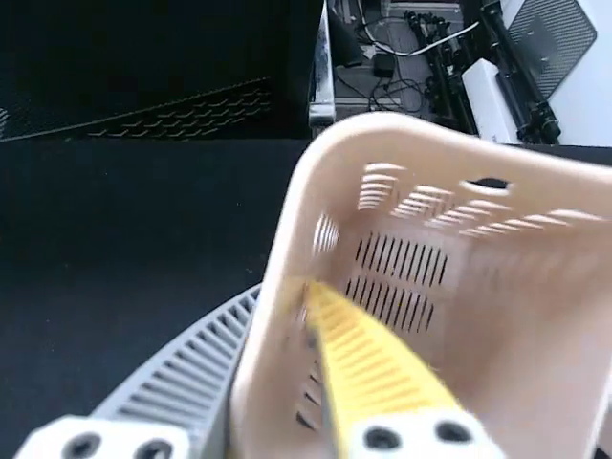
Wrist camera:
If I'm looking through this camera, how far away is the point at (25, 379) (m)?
It's roughly 0.207 metres from the lens.
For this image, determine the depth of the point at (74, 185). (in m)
I'd estimate 0.258 metres.
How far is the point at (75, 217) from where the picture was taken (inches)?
It's about 9.8 inches away.
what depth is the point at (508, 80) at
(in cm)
Roughly 117.1 centimetres from the viewpoint.
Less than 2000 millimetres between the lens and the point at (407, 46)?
Yes
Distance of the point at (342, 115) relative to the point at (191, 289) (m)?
Looks like 1.179 metres.
